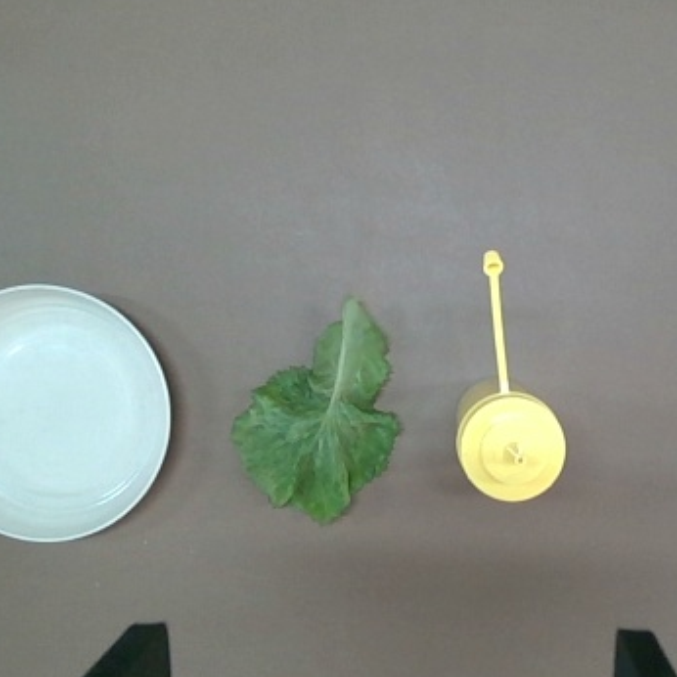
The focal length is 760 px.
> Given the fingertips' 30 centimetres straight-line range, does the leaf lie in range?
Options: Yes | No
No
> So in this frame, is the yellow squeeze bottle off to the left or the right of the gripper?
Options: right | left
right
